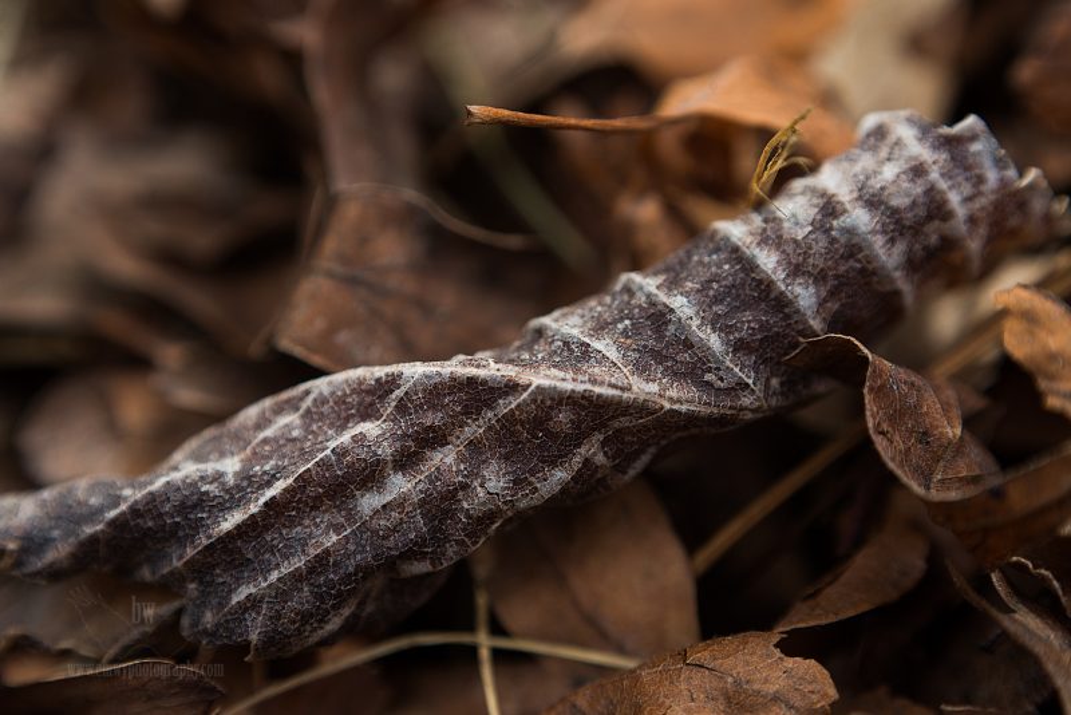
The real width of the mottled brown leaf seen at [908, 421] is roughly 0.4in.
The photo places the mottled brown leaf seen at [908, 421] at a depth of 6.5in.
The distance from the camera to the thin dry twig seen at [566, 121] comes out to 7.2in.
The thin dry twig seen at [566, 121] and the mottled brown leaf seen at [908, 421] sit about 2.2in from each other.
